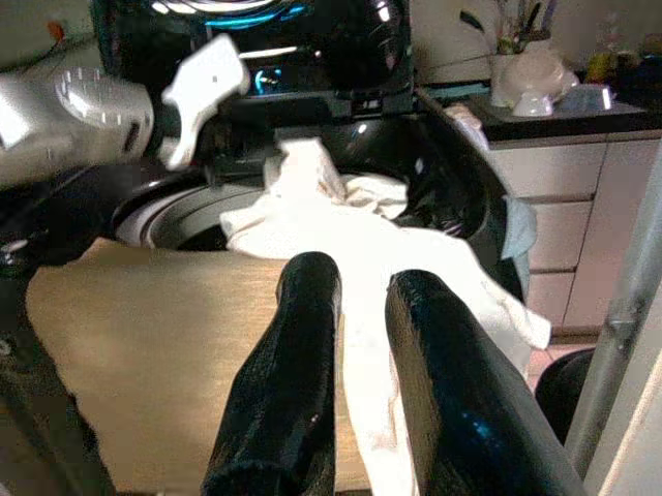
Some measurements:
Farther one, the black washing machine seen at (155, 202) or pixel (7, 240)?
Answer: black washing machine seen at (155, 202)
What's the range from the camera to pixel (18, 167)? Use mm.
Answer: 264
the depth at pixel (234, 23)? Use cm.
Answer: 61.7
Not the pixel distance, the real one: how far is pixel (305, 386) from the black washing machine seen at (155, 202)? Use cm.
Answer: 75.6
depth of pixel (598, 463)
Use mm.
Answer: 425
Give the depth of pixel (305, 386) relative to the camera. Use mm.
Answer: 60
